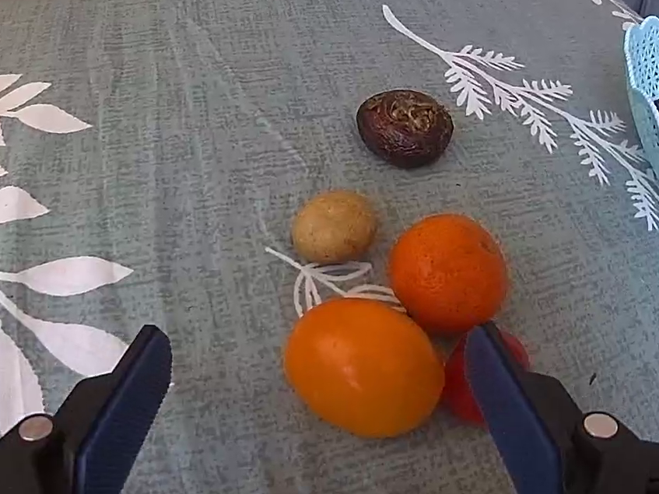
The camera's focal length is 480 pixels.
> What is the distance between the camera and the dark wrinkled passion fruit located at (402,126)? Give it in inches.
~7.5 in
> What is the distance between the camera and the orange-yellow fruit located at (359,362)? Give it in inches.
~4.5 in
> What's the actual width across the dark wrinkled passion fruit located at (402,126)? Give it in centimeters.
~4.0 cm
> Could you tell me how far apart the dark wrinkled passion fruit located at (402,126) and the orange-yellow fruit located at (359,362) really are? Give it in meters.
~0.107 m
